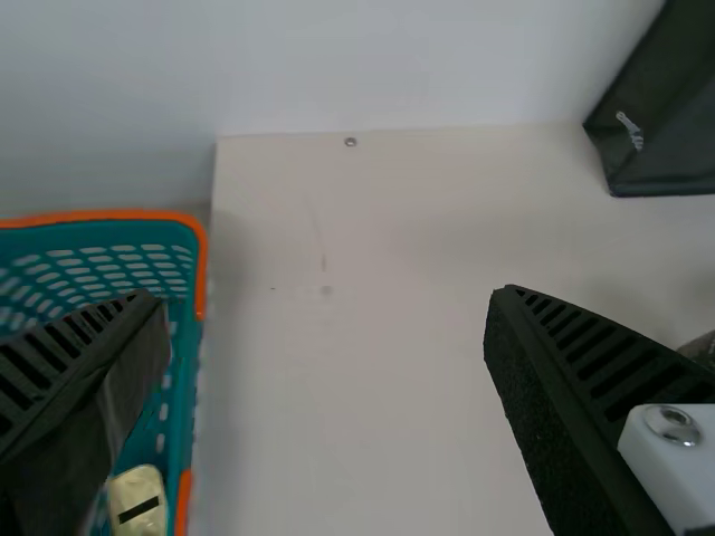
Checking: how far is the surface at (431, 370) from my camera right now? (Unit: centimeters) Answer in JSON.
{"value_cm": 43.3}
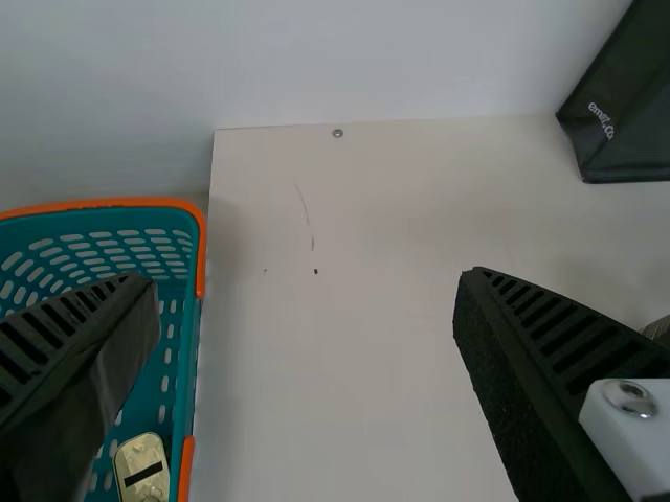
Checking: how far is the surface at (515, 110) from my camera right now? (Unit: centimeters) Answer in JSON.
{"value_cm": 57.9}
